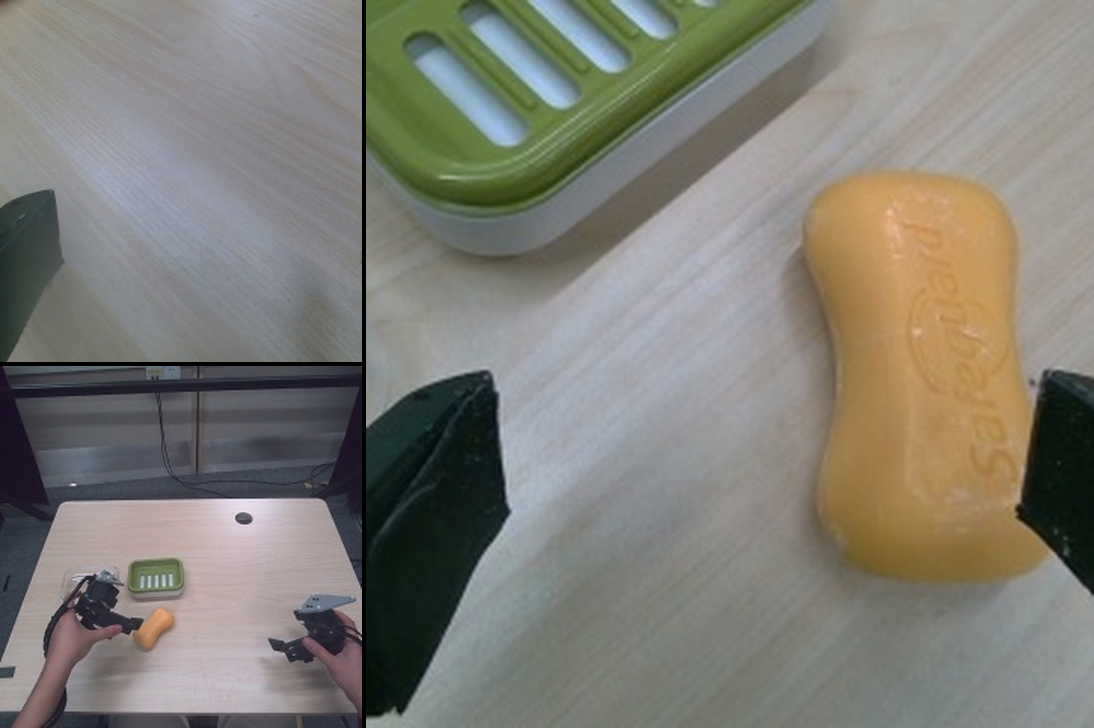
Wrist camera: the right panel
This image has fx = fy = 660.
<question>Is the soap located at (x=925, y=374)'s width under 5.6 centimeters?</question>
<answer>Yes.</answer>
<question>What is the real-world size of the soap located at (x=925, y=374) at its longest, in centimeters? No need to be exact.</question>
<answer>~9 centimeters.</answer>
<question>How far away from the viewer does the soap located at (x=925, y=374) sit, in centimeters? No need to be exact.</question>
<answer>~13 centimeters.</answer>
